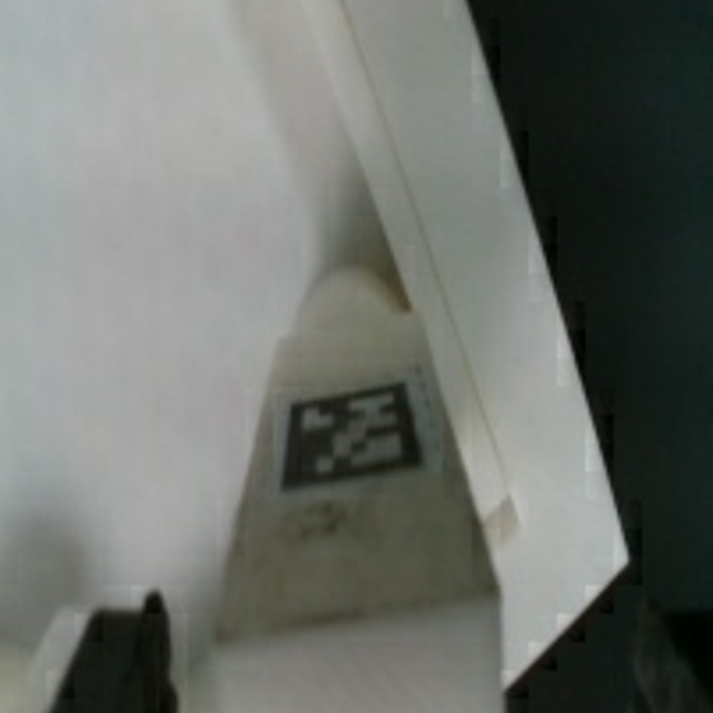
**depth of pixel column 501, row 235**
The camera is 11.8 centimeters from pixel column 501, row 235.

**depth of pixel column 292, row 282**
The camera is 14.5 centimeters from pixel column 292, row 282.

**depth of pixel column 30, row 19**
The camera is 13.2 centimeters from pixel column 30, row 19.

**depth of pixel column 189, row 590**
The camera is 15.7 centimeters from pixel column 189, row 590.

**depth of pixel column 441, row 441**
The camera is 8.2 centimeters from pixel column 441, row 441.

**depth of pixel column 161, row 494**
The camera is 15.2 centimeters from pixel column 161, row 494.

